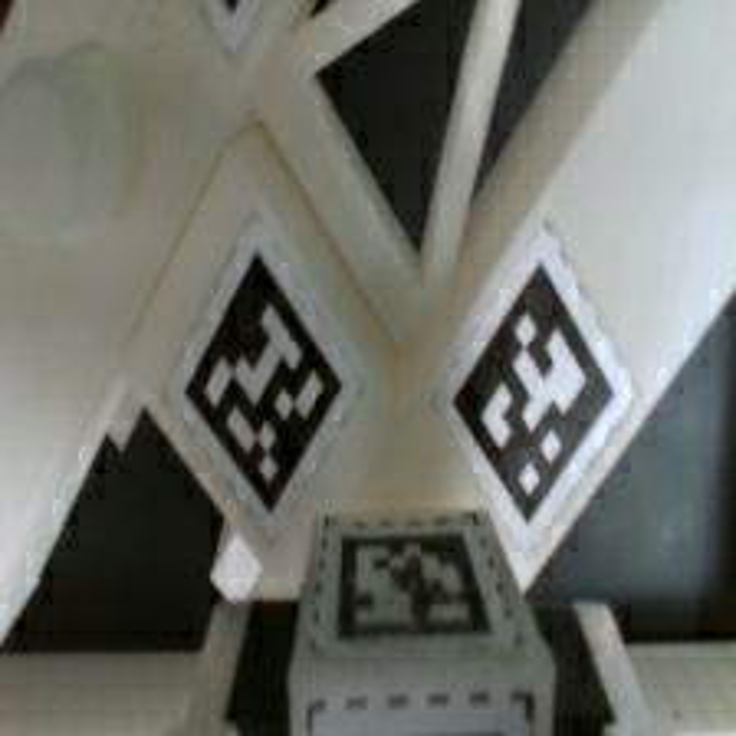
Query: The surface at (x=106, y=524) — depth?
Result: roughly 8.3 in
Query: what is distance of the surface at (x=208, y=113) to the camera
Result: roughly 3.3 in
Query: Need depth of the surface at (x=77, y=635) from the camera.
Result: roughly 8.8 in
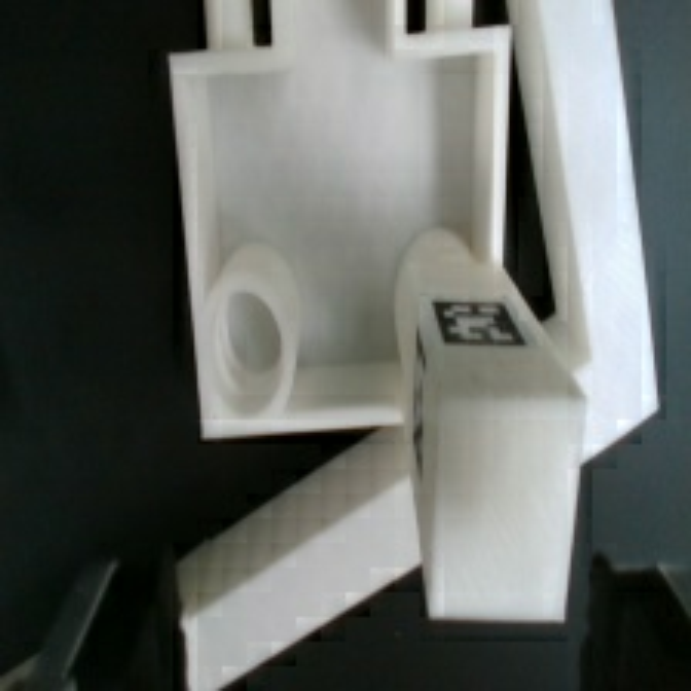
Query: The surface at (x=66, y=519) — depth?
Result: roughly 8.2 in
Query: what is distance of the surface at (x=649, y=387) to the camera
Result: roughly 6.6 in
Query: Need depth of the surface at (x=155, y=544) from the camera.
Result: roughly 8.3 in
